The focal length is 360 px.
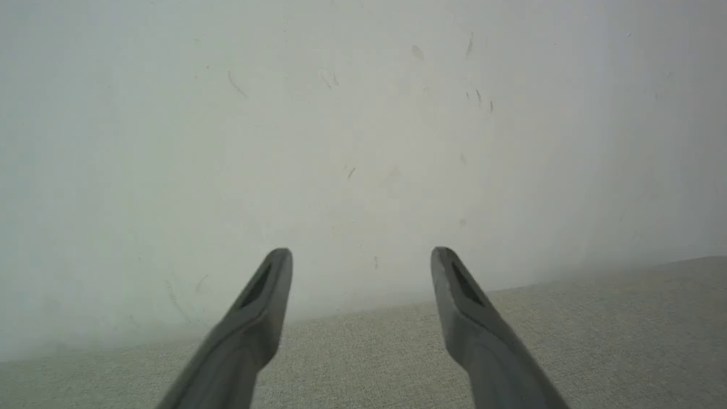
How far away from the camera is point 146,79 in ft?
1.155

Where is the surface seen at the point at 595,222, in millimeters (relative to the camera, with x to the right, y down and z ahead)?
(357, 28, 528)

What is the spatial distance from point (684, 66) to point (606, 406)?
1.613ft

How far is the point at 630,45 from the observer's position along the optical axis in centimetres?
43.6

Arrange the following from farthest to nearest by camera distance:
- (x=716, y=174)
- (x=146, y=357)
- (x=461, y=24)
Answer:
(x=716, y=174) > (x=461, y=24) > (x=146, y=357)

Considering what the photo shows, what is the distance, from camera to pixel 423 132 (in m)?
0.425

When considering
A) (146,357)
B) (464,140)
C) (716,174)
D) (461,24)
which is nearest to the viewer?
(146,357)

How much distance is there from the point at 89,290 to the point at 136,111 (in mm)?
227

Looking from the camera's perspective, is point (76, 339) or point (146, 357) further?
point (76, 339)

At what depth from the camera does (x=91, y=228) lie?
1.295 ft

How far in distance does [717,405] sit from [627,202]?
1.247 ft

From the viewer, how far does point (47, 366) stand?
0.333 meters

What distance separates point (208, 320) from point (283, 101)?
30.2 centimetres

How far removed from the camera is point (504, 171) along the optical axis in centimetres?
46.6

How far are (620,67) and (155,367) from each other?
631mm

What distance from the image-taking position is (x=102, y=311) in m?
0.434

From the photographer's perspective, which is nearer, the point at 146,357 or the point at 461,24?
the point at 146,357

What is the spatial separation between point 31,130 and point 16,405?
0.835 ft

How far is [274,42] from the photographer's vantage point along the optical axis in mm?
362

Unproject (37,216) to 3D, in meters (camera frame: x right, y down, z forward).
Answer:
(-0.352, 0.013, 0.379)

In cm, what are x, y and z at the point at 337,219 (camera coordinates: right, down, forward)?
(-3.3, 1.9, 44.6)

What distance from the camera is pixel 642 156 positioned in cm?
49.9
